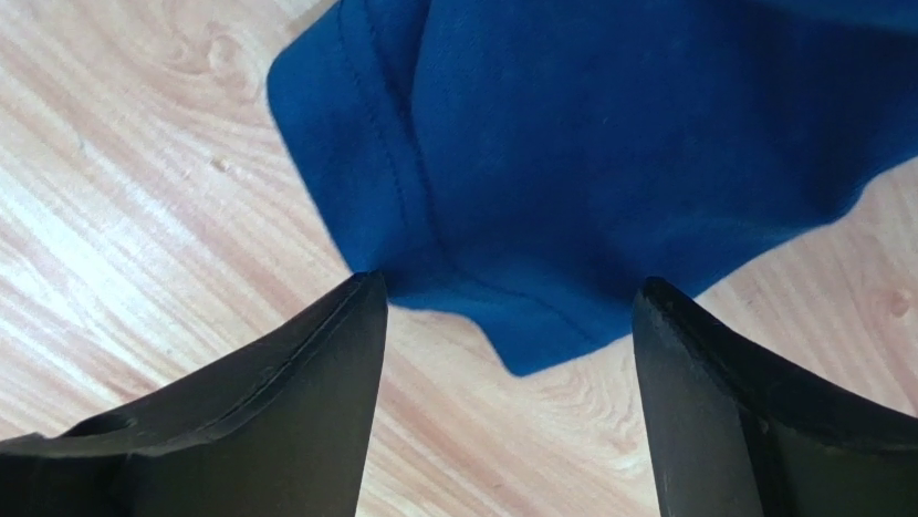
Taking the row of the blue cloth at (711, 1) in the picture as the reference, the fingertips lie below it.
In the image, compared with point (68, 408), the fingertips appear higher.
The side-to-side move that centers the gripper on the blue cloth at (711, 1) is 3.8 cm right.
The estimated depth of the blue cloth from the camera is 13.1 cm.
